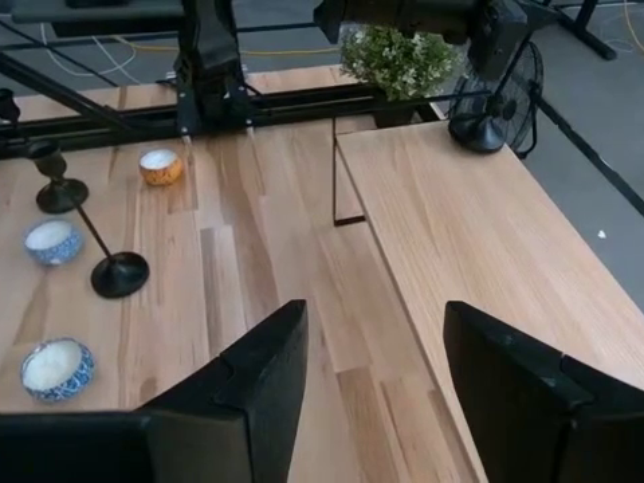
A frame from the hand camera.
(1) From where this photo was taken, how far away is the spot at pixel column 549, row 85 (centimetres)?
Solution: It's 250.5 cm away.
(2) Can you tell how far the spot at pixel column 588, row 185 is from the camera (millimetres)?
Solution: About 1940 mm from the camera.
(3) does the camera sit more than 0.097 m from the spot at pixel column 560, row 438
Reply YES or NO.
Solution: NO
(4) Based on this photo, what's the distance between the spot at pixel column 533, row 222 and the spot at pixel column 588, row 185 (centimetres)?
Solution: Straight line: 183.8 cm.
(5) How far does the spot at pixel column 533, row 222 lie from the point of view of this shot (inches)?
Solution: About 16.9 in.
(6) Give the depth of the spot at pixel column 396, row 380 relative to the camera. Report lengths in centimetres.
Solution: 47.5 cm from the camera.
